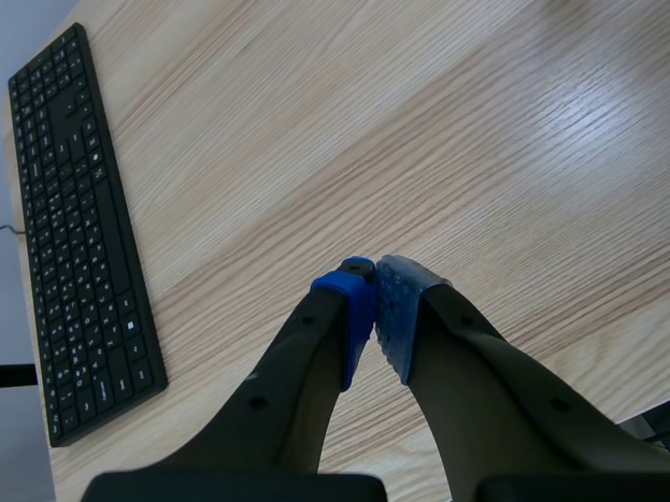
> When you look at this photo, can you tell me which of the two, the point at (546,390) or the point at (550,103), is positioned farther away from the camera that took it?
point at (550,103)
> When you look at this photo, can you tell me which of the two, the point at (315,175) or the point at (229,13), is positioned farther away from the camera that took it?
point at (229,13)
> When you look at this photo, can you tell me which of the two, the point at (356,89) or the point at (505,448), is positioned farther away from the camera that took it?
point at (356,89)
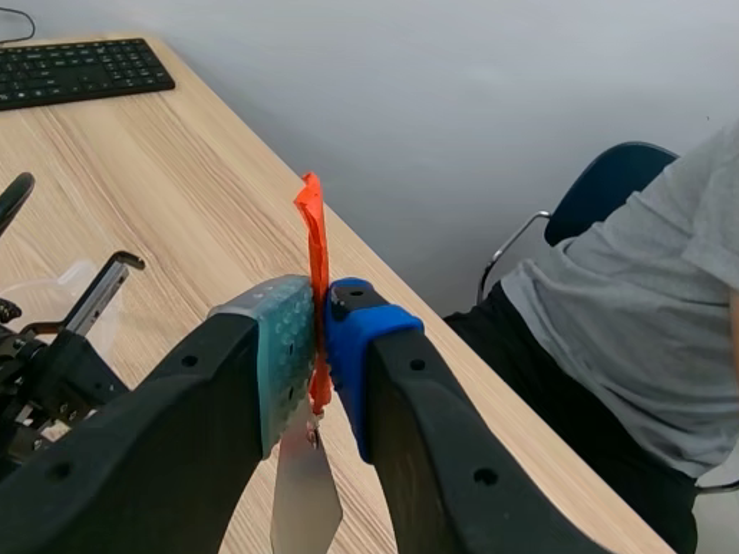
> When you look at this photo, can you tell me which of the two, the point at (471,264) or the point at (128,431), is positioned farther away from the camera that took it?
point at (471,264)
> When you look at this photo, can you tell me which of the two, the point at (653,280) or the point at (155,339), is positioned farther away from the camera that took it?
point at (653,280)
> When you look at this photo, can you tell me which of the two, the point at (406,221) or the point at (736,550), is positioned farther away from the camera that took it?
point at (736,550)
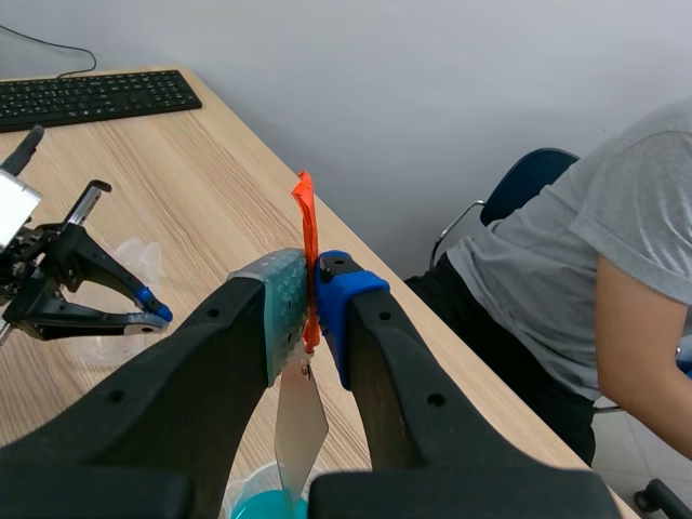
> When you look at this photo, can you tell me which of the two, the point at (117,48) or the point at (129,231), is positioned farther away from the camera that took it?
point at (117,48)
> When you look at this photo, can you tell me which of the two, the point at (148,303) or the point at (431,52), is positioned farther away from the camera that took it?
point at (431,52)
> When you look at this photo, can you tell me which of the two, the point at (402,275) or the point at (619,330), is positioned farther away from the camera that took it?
point at (402,275)
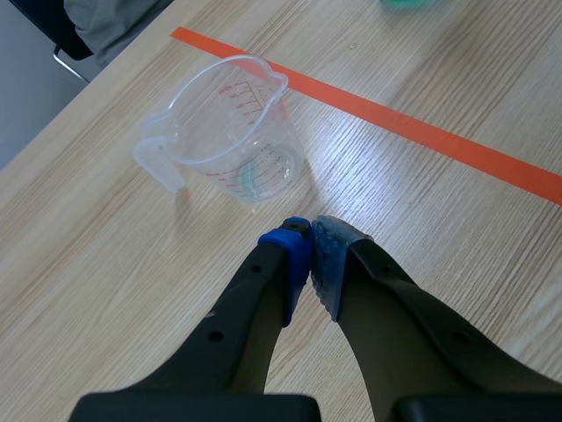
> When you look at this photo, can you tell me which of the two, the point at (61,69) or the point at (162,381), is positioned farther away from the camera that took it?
point at (61,69)
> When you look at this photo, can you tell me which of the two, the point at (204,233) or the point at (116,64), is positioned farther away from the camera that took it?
point at (116,64)
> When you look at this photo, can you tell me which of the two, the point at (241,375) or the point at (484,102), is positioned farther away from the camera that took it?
point at (484,102)
